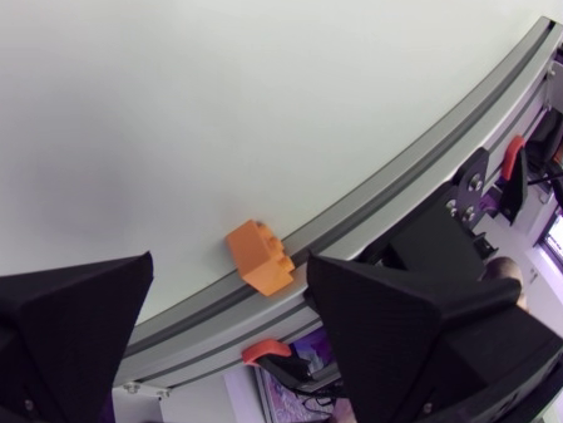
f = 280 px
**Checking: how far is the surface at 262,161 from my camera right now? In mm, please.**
140 millimeters

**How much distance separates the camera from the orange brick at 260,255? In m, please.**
0.147 meters

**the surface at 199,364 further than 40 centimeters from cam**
no

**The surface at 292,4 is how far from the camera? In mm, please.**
94 millimeters

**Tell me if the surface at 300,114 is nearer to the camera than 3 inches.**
no

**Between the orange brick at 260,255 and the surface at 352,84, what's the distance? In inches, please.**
3.9 inches

